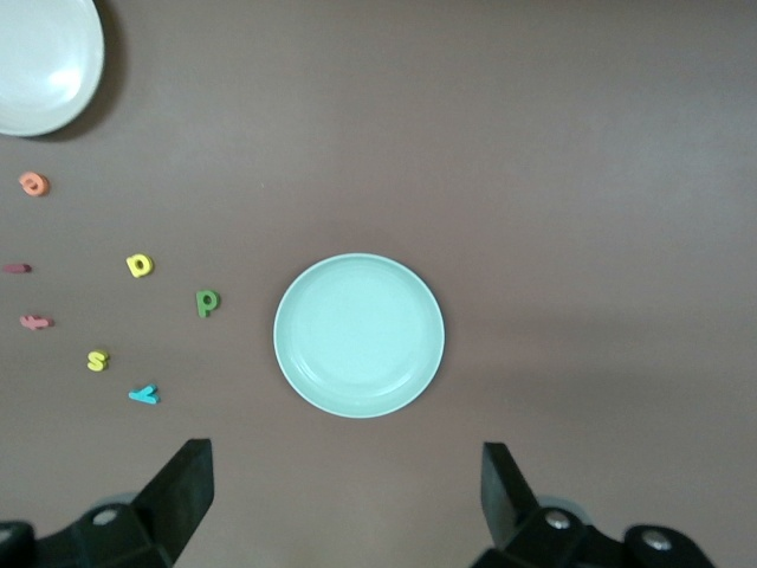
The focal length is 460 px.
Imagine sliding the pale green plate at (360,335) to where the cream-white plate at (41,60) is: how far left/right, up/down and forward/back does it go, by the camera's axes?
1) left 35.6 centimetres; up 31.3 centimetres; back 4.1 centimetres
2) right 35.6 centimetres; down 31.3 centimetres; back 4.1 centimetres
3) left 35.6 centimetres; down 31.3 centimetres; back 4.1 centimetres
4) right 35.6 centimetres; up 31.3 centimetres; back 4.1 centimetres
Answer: 1)
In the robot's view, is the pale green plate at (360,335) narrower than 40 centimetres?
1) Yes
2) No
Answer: 1)
